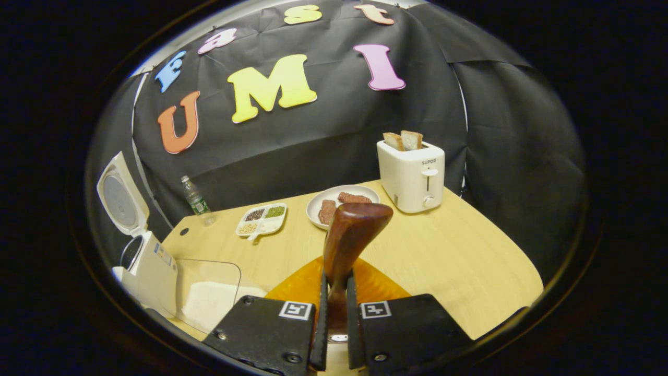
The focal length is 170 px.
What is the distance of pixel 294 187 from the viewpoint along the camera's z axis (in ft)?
2.207

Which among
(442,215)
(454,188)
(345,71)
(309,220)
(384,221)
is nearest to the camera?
(384,221)

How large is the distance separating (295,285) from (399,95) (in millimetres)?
777

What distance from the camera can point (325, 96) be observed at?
554 mm

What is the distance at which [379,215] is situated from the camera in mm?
77

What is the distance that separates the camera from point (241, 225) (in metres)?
0.448

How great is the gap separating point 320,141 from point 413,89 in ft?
1.695

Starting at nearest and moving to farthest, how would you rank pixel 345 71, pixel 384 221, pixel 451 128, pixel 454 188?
pixel 384 221 → pixel 345 71 → pixel 451 128 → pixel 454 188

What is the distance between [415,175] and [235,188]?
0.680 metres

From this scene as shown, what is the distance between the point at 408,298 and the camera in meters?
0.064

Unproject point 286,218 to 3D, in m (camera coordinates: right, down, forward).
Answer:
(-0.144, 0.091, 0.469)

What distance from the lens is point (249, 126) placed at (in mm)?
555

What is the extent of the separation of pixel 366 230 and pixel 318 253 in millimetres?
279

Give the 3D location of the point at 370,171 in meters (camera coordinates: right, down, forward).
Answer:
(0.146, -0.097, 0.694)

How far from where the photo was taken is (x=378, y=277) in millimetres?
102

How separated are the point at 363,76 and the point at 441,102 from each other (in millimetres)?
410

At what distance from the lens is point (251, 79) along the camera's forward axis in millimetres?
479

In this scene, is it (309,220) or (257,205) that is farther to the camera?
(257,205)

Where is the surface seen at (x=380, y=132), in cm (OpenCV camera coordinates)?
(18.4, -27.2, 63.1)

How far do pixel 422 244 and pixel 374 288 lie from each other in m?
0.250

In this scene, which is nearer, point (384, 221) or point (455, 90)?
point (384, 221)

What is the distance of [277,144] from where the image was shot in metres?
0.597
